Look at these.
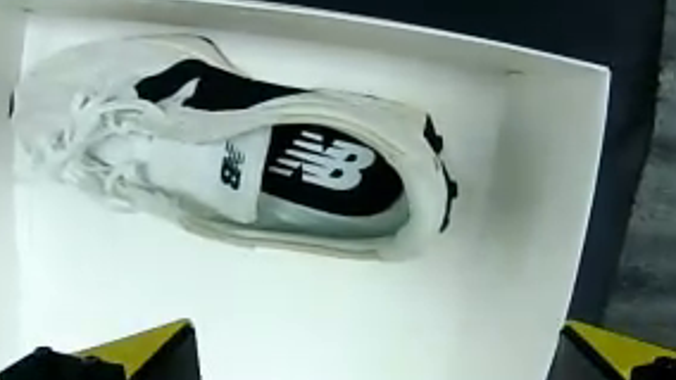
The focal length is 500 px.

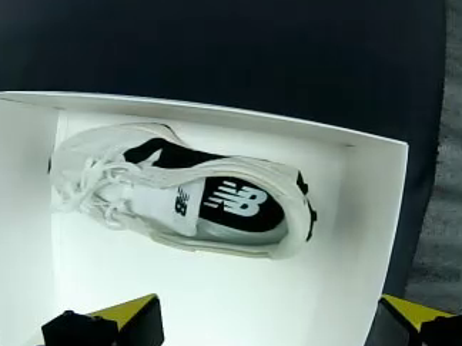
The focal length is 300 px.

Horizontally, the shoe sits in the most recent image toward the left.
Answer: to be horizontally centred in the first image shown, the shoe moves right.
